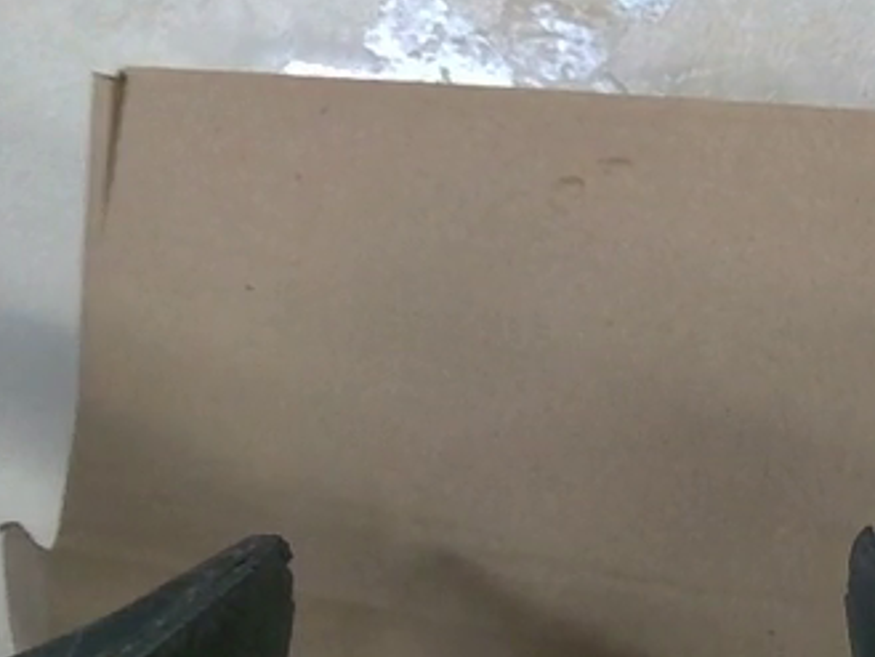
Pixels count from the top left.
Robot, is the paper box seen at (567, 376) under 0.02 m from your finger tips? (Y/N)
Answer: N
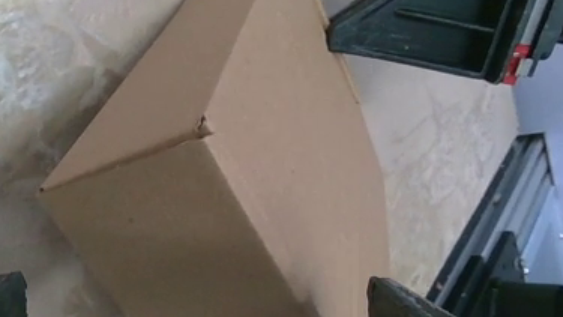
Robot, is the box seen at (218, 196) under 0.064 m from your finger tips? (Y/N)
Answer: Y
